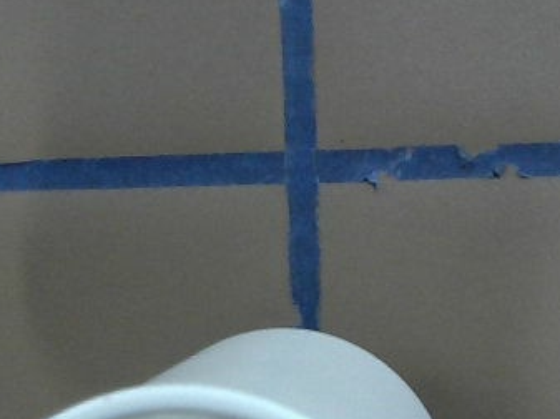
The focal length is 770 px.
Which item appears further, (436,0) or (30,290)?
(30,290)

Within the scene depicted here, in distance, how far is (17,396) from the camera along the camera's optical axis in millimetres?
255

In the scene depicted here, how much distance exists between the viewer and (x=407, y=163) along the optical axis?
221 millimetres

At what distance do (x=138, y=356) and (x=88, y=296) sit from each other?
0.024 m

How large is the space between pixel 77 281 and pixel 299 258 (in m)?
0.071

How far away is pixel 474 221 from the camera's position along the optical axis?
217 mm

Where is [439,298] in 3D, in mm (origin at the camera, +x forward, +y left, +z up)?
(220, -46, -26)

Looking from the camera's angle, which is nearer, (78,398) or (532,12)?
(532,12)

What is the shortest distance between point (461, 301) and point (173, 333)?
88 mm

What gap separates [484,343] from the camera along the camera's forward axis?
218 millimetres

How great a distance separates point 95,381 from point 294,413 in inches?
4.24

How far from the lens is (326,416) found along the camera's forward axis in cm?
16.3

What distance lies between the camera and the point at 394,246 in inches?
8.79

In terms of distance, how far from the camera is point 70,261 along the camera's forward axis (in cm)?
24.9

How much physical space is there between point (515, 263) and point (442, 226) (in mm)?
23

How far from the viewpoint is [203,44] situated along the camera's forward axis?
0.235m

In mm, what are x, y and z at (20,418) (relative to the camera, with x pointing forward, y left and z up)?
(256, 80, -65)

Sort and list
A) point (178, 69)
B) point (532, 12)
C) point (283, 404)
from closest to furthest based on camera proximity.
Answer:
point (283, 404) → point (532, 12) → point (178, 69)

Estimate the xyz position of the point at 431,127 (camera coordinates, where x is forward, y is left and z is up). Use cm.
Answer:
(21.9, -4.4, 2.4)

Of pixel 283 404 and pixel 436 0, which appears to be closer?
pixel 283 404

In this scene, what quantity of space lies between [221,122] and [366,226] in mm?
54

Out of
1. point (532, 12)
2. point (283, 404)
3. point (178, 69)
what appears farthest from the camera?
point (178, 69)

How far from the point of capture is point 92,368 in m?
0.249
